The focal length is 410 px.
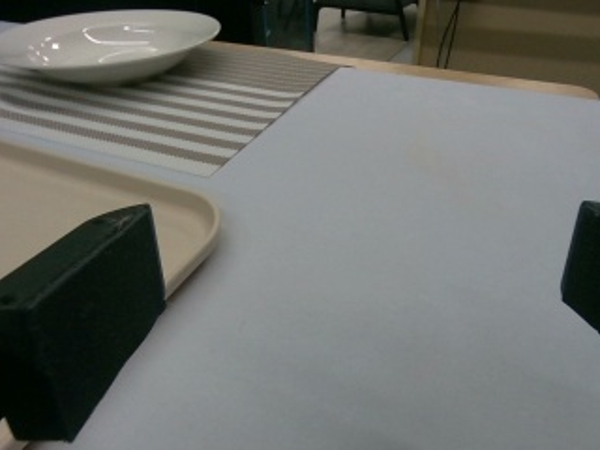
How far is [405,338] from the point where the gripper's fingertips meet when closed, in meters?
0.070

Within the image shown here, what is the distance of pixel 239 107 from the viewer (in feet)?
1.149

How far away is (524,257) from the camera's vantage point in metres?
0.193

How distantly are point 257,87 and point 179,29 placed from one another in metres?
0.149

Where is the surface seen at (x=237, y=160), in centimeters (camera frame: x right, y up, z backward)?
(-4.3, 4.5, -28.6)

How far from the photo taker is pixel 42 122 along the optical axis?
1.115 feet

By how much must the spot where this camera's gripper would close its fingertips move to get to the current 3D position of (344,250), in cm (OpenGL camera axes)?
(0.5, -0.6, -9.6)

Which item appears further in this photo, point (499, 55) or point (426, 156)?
point (499, 55)

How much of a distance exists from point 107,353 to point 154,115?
12.06 inches

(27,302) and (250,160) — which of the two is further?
(250,160)

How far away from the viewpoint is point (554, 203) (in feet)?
0.739

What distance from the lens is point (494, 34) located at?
4.023 ft

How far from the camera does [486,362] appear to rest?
5.95 inches

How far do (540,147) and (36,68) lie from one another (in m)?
0.411

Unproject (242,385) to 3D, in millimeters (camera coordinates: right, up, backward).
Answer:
(-21, -59, -153)

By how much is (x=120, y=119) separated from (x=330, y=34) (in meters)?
2.755

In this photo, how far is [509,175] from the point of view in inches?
9.90

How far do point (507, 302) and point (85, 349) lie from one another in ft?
0.540

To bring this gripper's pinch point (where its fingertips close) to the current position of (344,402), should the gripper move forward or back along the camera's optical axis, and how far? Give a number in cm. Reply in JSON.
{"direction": "forward", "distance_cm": 3.3}

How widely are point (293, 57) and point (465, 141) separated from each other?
248 mm

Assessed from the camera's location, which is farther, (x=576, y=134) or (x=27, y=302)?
(x=576, y=134)

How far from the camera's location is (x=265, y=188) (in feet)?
0.842

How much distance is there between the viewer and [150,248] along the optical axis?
0.277 feet

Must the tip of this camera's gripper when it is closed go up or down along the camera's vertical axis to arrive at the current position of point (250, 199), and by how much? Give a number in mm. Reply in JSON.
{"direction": "up", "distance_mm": 22}

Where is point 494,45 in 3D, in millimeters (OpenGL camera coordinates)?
(618, 571, -1245)

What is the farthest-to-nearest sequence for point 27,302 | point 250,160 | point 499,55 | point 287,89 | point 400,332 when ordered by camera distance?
point 499,55
point 287,89
point 250,160
point 400,332
point 27,302

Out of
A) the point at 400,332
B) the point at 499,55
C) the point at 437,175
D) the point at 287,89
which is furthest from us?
the point at 499,55
